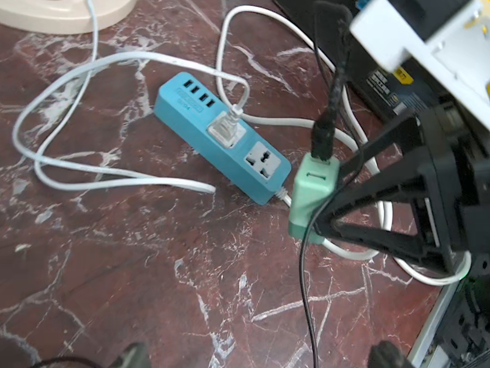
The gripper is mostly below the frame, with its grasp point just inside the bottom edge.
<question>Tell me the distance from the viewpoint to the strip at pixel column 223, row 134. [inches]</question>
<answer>13.3 inches</answer>
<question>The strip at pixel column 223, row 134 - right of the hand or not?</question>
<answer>No</answer>
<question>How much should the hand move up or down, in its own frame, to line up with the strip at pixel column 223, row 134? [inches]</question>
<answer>1.3 inches down</answer>
